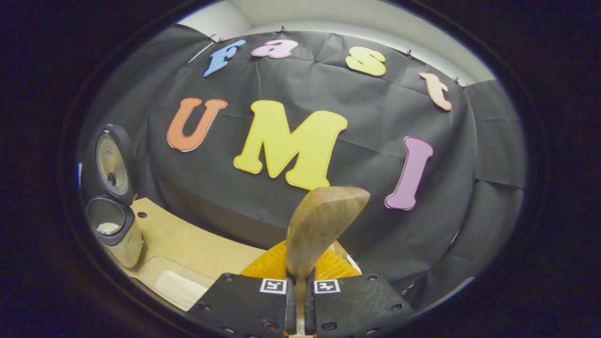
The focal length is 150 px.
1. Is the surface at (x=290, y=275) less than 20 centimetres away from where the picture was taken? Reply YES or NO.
YES
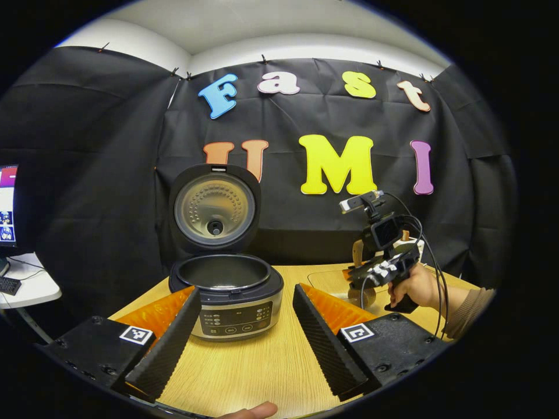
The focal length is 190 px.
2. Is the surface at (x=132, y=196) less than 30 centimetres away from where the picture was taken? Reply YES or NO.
NO
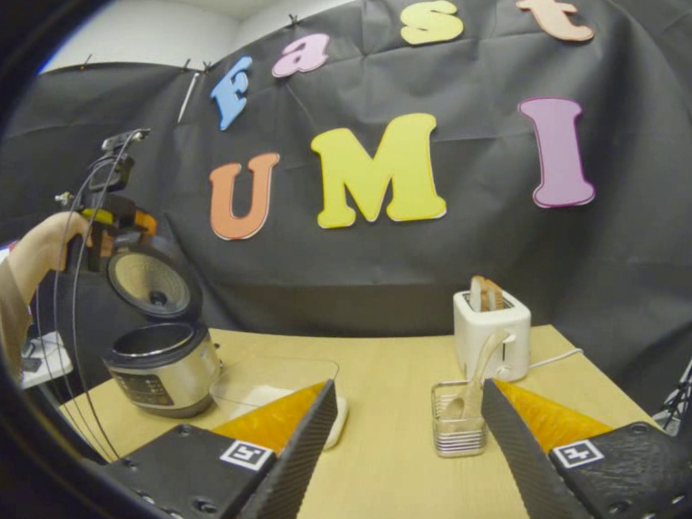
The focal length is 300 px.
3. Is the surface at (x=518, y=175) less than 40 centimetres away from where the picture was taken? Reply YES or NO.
NO
